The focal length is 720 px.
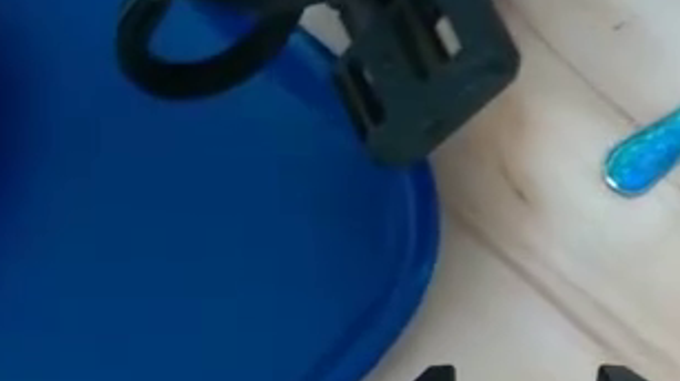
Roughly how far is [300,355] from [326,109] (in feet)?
0.33

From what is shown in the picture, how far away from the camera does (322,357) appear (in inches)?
10.78

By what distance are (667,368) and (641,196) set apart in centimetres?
6.4

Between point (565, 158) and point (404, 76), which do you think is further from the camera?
point (565, 158)

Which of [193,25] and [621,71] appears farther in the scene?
[193,25]

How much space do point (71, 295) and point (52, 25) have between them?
0.13 meters

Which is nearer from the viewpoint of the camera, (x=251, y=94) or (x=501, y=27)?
(x=501, y=27)

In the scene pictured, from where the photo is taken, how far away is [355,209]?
289 mm

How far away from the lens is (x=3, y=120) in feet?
1.20

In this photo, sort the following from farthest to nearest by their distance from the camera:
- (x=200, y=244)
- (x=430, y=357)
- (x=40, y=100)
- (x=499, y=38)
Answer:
(x=40, y=100), (x=200, y=244), (x=430, y=357), (x=499, y=38)

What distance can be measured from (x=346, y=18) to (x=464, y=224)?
0.09m

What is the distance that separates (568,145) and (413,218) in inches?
2.65

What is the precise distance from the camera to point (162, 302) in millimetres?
306

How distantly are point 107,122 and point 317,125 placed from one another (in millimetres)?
100

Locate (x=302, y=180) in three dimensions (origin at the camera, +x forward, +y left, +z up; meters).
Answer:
(0.301, 0.014, 0.003)

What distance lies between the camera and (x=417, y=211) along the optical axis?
0.26m

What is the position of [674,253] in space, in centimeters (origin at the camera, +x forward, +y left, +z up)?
(24.3, -12.0, -2.2)

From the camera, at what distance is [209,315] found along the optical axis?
11.66 inches

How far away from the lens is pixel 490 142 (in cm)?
28.1

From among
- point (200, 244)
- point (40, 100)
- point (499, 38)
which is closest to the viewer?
point (499, 38)

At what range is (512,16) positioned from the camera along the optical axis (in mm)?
294

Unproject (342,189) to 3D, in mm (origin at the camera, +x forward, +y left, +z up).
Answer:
(294, -2, 0)

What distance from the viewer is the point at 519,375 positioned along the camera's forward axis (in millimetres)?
250
